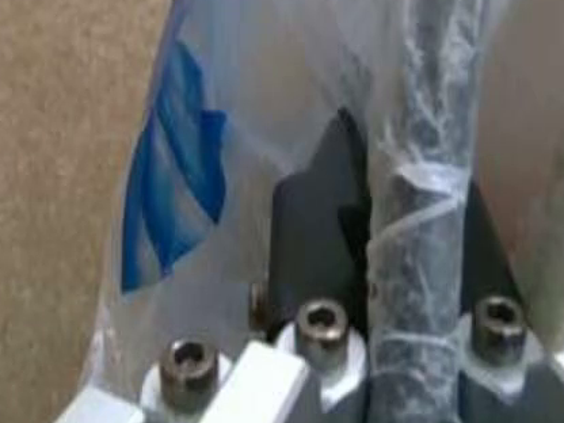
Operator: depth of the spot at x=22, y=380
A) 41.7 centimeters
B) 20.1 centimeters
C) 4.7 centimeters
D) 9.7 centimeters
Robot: A
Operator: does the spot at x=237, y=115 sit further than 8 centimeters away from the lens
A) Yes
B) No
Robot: A
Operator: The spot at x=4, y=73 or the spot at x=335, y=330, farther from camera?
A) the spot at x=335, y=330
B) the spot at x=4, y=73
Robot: B
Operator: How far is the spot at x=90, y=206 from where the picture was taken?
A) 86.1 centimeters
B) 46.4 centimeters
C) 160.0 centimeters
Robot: B
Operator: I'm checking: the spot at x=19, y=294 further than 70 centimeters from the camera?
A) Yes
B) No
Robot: B
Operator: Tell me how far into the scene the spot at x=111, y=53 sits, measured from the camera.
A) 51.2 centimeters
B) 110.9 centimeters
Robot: A
